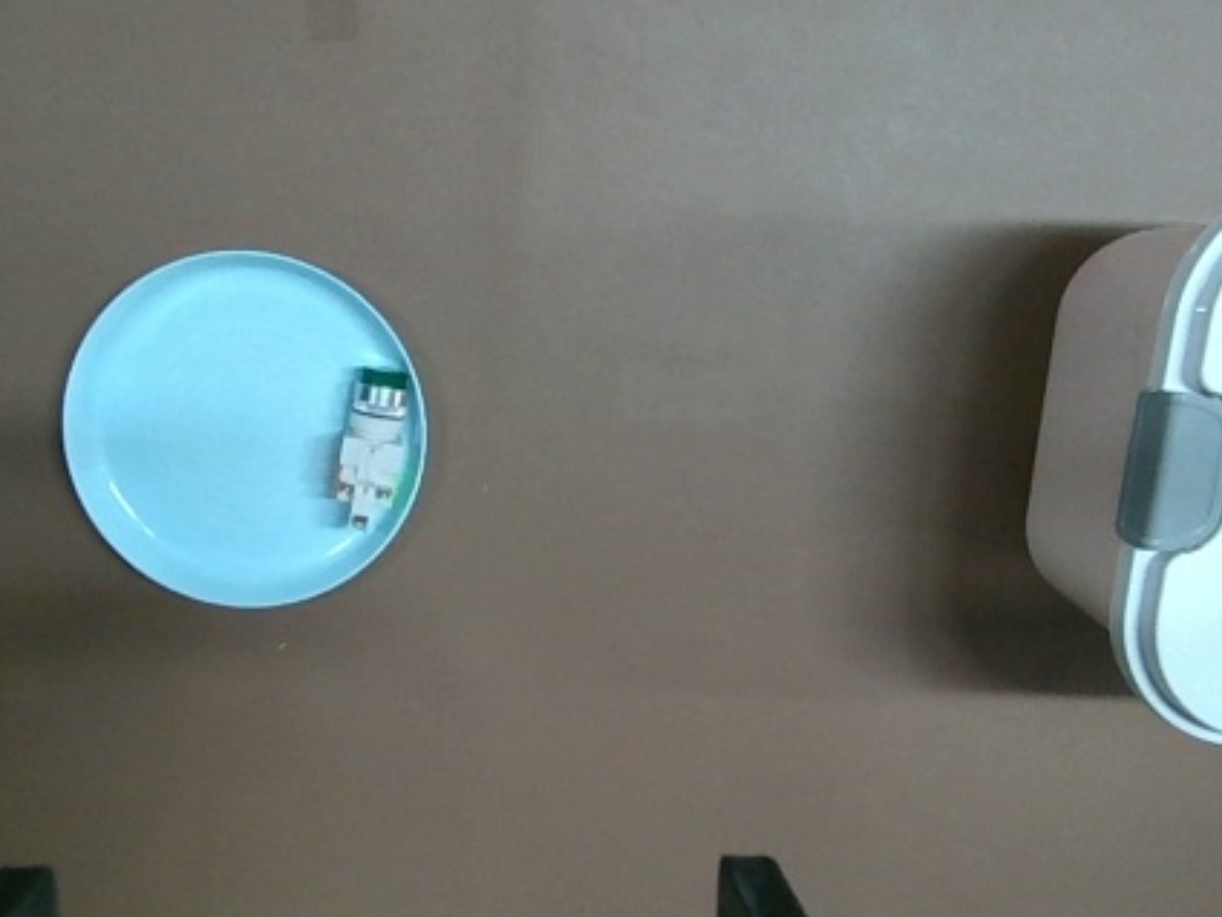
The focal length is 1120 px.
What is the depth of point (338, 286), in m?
0.56
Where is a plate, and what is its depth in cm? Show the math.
Position in the image: (214, 439)
Opposite edges: (61, 429), (427, 429)
Apparent size = 427 - 61 = 366 px
True size ~ 18.8 cm
Depth = focal length * true size / apparent size = 1120 * 18.8 / 366 = 57.5 cm
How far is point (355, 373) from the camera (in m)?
0.58
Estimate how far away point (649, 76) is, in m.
0.55
